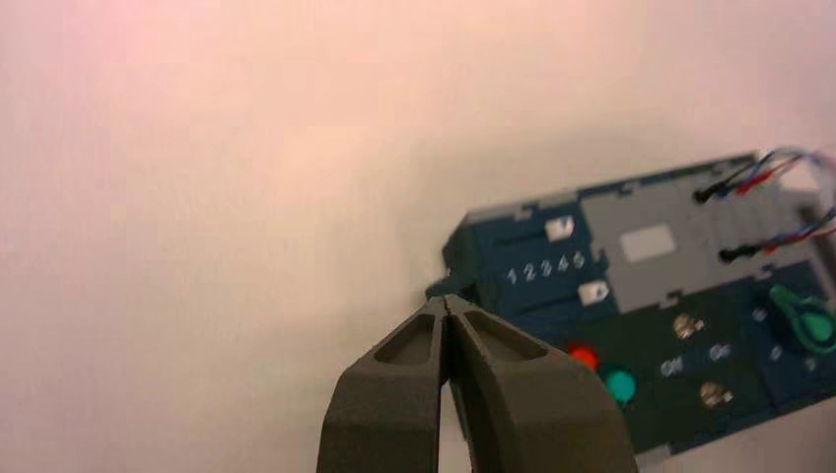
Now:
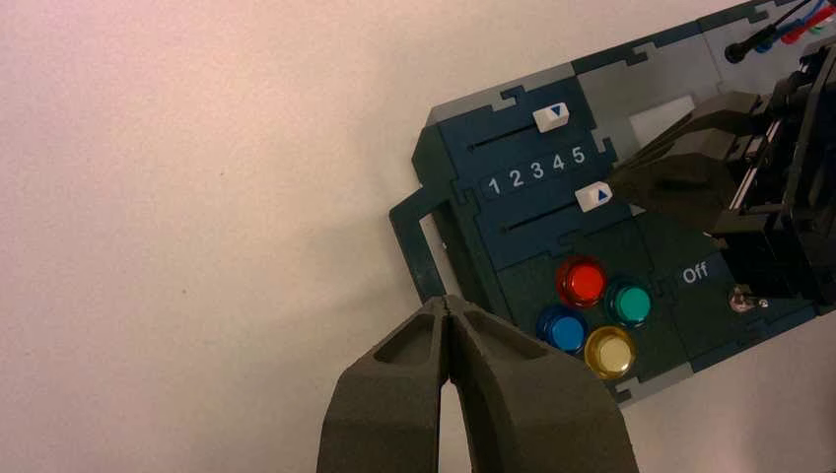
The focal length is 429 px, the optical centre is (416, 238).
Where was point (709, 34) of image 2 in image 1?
[679, 182]
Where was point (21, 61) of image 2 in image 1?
[146, 138]
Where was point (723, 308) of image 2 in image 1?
[695, 400]
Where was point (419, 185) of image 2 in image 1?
[448, 272]
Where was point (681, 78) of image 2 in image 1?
[659, 211]
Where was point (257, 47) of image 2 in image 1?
[329, 149]
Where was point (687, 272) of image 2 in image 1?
[666, 364]
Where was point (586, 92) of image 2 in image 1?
[586, 213]
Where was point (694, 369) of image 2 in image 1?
[670, 451]
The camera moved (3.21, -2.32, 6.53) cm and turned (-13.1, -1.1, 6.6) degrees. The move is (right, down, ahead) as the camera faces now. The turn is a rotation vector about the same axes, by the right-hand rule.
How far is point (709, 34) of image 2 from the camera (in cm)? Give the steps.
Match in image 1: (679, 182)
Lens distortion: small
Corrected for the turn = (679, 182) rotated by (13.1, 1.1, -6.6) degrees = (694, 42)
Parallax in x = 694 − 709 = -15 px
Pixels from centre = 694 − 416 = 278 px
Depth = (focal length × move right − pixels from centre × move ahead) ÷ parallax = (429 × 3.21 − 278 × 6.53) ÷ (-15) = (1377.09 − 1815.34) ÷ (-15) = -438.25 ÷ (-15) = 29.2 cm
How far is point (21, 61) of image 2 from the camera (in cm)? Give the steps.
Match in image 1: (146, 138)
Lens distortion: small
Corrected for the turn = (146, 138) rotated by (13.1, 1.1, -6.6) degrees = (122, 64)
Parallax in x = 122 − 21 = 101 px
Pixels from centre = 122 − 416 = -294 px
Depth = (focal length × move right − pixels from centre × move ahead) ÷ parallax = (429 × 3.21 − (-294) × 6.53) ÷ 101 = (1377.09 − (-1919.82)) ÷ 101 = 3296.91 ÷ 101 = 32.6 cm
